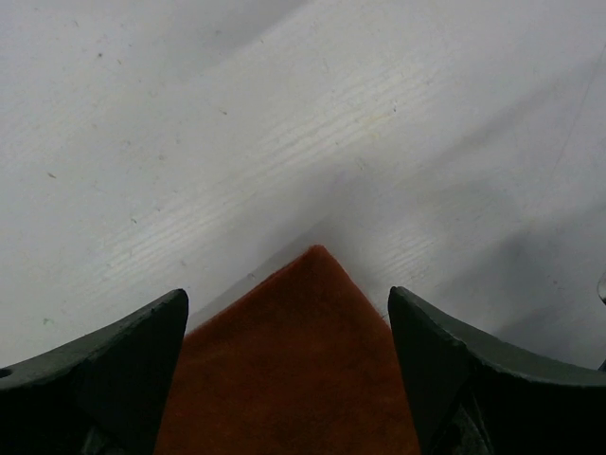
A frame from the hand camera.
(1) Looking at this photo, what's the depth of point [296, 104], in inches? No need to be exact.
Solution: ~8 inches
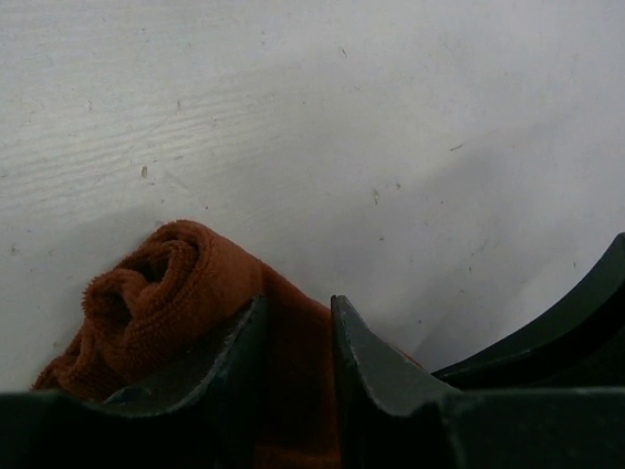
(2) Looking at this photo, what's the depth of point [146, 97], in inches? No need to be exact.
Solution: ~6 inches
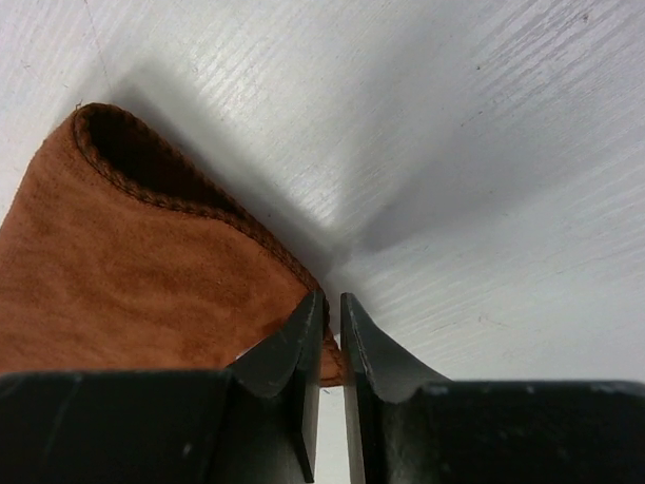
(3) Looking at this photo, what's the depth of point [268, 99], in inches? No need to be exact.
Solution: ~5 inches
